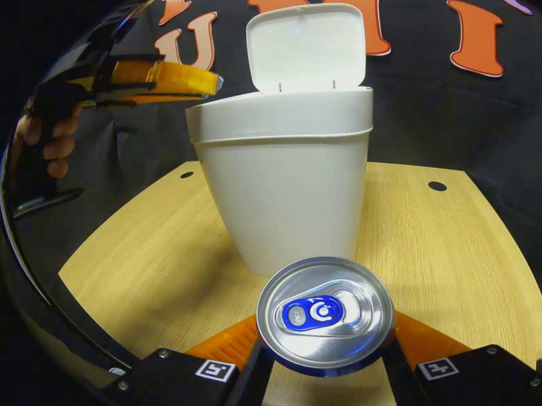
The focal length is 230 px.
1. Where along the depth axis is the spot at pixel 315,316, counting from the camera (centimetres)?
9.3 cm or so.
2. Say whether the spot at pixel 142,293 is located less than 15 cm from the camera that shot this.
No
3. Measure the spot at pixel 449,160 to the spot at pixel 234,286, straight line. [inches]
Estimated: 26.8 in.
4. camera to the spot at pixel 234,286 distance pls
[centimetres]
I'd estimate 34.2 cm.
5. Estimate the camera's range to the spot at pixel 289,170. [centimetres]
The depth is 21.2 cm.
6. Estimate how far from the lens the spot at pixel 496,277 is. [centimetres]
Close to 20.7 cm.
